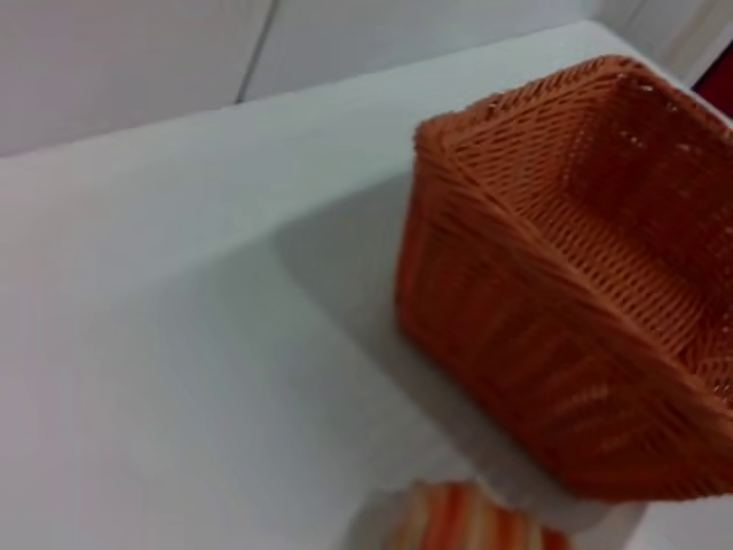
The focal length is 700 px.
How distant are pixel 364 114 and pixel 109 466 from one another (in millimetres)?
330

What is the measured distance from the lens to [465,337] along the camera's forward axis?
0.348 metres

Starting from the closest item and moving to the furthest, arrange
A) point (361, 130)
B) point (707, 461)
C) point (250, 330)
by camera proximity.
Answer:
point (707, 461)
point (250, 330)
point (361, 130)

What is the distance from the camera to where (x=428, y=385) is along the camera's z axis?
37.6 cm

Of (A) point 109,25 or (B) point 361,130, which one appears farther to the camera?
(B) point 361,130

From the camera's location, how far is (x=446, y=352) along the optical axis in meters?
0.366

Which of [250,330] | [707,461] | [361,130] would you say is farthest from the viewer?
[361,130]

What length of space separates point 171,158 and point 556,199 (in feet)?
0.944

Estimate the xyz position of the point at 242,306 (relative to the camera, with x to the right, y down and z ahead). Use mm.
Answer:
(-60, 15, 359)

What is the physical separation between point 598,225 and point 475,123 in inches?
8.04

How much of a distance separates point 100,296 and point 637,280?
370 millimetres

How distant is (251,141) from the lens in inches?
17.55

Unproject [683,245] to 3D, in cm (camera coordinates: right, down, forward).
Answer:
(23.6, -2.4, 51.3)

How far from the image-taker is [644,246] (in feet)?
1.726

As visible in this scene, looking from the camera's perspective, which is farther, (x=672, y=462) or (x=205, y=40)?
(x=205, y=40)

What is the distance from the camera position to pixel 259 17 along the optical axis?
403 mm

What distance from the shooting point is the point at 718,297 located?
50.8cm

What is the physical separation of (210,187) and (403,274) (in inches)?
5.08

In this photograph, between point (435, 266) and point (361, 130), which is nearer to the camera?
point (435, 266)

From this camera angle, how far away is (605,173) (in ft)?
1.730

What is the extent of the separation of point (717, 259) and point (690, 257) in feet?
0.059

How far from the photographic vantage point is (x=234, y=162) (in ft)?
1.402

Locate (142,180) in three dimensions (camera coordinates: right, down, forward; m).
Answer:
(-0.119, -0.054, 0.386)
